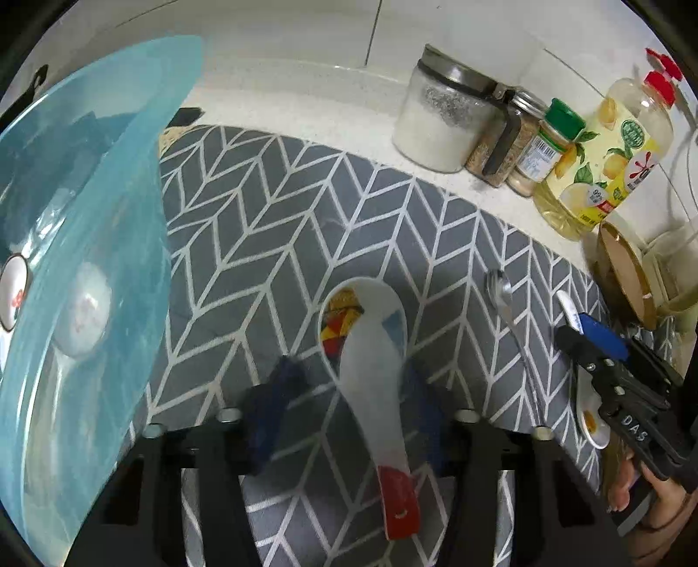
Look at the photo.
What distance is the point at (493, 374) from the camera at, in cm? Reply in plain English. Maybe 13.8 centimeters.
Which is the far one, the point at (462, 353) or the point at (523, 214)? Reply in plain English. The point at (523, 214) is farther.
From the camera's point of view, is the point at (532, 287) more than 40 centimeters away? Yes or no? No.
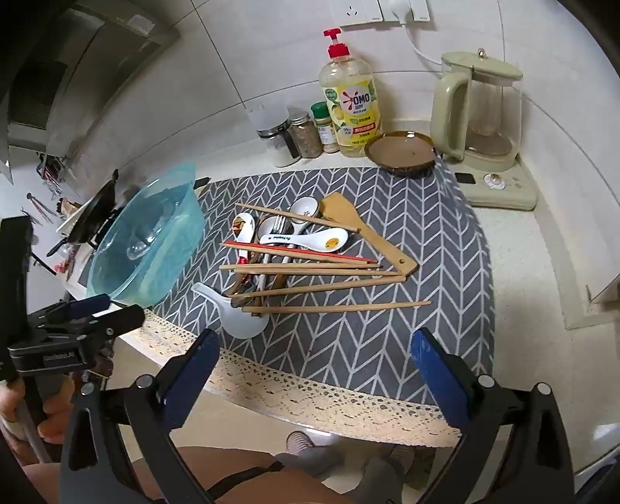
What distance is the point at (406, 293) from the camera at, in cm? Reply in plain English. Maybe 27.1 centimeters.
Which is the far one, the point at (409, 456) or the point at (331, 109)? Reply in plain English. The point at (409, 456) is farther.
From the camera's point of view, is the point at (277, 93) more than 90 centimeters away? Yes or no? No.
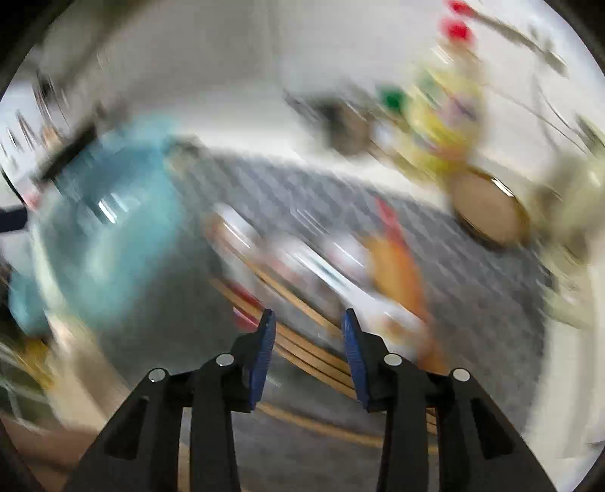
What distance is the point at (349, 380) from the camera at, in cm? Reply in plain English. Maybe 17.4 centimeters.
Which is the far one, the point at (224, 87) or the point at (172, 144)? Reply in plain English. The point at (172, 144) is farther.
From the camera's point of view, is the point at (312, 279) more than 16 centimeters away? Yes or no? Yes.
